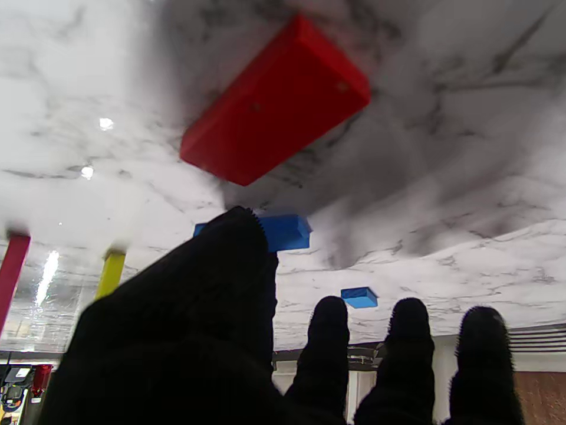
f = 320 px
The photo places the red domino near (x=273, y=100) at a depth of 6.3 cm.
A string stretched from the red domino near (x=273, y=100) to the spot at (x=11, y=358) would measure 150.6 cm.
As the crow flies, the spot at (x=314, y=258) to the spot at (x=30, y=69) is 13.3 cm.
